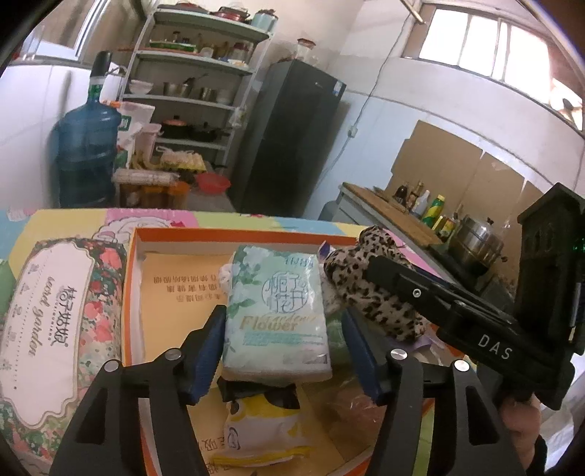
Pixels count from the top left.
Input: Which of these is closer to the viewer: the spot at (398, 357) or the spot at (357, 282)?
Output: spot at (398, 357)
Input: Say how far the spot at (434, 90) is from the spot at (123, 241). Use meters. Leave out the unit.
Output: 1.951
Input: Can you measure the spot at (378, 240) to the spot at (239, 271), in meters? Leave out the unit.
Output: 0.126
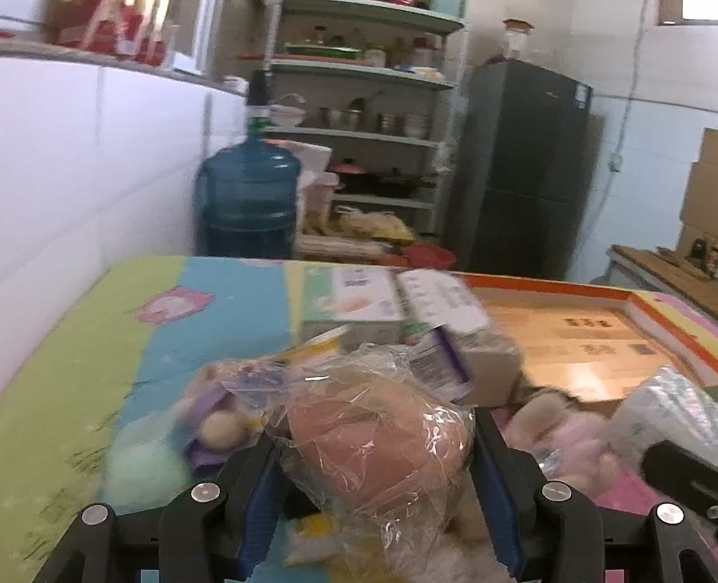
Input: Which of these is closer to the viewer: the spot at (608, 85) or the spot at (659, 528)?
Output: spot at (659, 528)
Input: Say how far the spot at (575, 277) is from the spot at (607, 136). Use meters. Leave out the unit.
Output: 0.913
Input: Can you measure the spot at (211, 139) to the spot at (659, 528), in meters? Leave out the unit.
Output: 1.171
